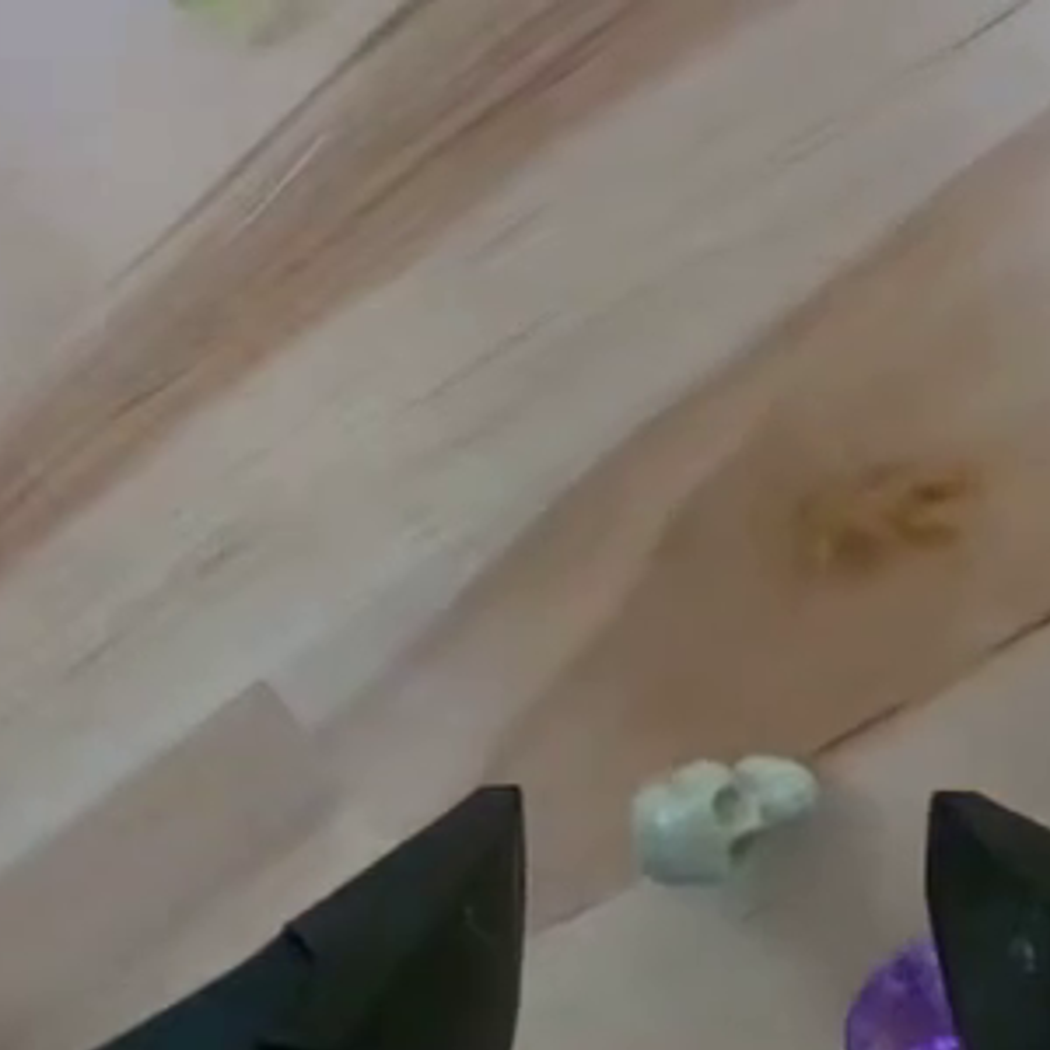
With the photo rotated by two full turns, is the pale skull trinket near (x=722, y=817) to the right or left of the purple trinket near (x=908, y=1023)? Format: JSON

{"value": "left"}

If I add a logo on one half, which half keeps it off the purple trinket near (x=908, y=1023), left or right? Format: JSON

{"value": "left"}

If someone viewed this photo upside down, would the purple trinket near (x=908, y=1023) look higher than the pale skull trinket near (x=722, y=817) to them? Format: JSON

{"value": "yes"}

